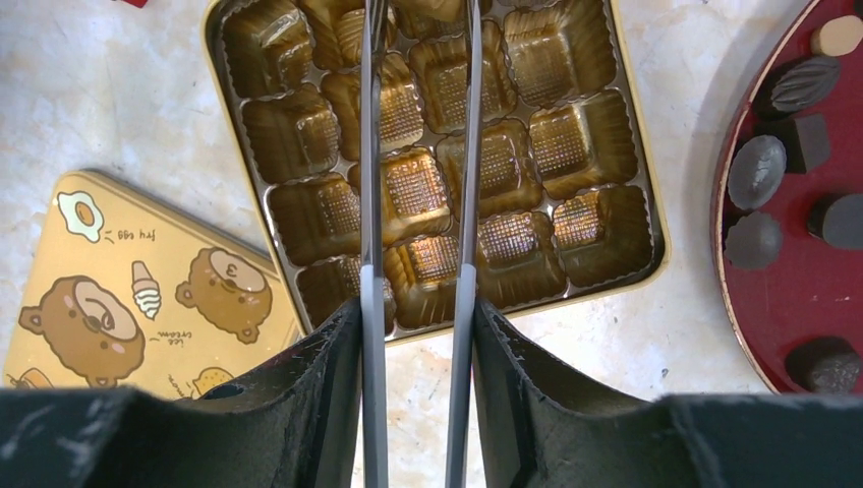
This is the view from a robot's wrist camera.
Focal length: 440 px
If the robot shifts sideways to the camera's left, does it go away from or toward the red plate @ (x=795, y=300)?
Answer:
away from
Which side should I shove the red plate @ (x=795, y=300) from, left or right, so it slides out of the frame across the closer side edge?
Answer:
left
